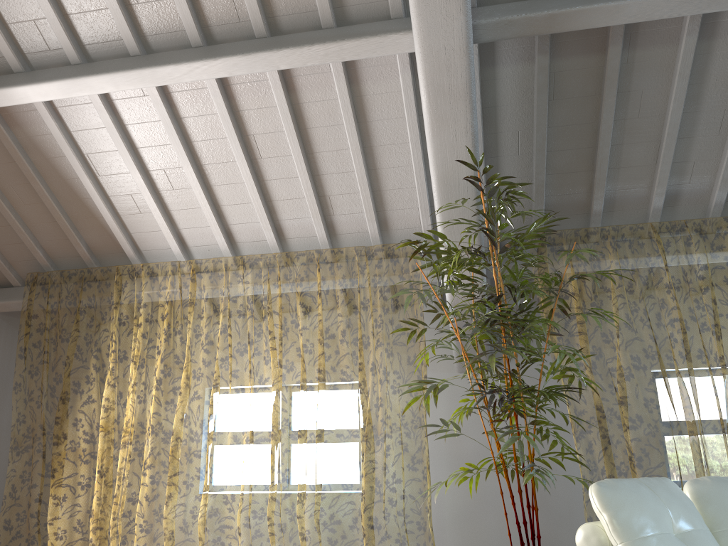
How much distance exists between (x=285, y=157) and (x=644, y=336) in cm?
747

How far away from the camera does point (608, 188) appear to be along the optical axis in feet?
15.3

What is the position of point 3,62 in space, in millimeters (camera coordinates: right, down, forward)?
(-2439, -1425, 4262)

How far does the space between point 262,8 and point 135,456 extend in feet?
40.0

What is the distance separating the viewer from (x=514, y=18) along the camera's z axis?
3.54 meters

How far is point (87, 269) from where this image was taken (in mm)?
14363

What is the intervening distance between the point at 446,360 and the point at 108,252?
10.2 feet

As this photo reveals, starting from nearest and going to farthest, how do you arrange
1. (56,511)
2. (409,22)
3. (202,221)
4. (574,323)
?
(409,22)
(202,221)
(574,323)
(56,511)

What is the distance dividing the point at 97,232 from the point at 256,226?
140 cm

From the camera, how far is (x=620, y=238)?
34.0ft

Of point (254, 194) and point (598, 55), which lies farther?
point (254, 194)

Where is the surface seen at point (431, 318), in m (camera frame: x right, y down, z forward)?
(0.61, 0.41, 5.69)

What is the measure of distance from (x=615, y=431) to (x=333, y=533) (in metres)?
5.35

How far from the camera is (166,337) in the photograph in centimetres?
1426

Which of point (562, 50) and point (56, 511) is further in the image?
point (56, 511)

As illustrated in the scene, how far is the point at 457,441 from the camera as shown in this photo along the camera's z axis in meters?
5.33

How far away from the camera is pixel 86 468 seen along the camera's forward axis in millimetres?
13889

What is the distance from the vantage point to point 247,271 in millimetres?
13453

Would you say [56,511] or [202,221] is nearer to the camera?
[202,221]

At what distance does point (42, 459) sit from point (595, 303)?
1231 cm

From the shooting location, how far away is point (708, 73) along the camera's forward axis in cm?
397

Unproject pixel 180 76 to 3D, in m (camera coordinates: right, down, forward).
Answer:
(-1.15, -1.23, 3.95)

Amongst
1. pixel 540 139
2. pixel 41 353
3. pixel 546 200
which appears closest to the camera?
pixel 540 139
